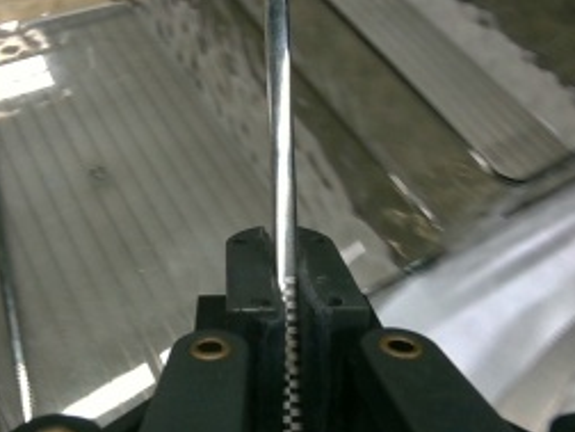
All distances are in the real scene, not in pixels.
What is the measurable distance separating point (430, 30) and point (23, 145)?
28.1cm

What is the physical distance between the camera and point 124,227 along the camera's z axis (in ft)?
0.743

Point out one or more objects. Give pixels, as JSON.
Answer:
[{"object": "chopstick", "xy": [277, 131]}]

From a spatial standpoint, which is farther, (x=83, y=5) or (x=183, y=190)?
(x=83, y=5)

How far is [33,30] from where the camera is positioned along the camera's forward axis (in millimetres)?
287

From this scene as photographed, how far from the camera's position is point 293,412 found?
82 millimetres

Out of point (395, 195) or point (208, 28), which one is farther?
point (208, 28)

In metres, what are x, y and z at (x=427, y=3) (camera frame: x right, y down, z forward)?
(0.099, -0.151, 0.370)

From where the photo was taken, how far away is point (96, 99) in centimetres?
26.7

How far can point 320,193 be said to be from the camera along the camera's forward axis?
8.56 inches

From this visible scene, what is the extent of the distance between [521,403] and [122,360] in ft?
0.559

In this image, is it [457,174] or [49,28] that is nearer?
[457,174]

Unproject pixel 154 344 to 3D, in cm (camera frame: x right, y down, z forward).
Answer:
(-5.6, 5.3, 19.9)

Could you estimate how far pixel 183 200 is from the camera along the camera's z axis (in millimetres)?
242

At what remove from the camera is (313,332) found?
0.082 metres

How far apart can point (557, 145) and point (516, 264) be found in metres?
0.100

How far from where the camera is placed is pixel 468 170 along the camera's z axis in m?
0.196

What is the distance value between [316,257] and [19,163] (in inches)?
7.83
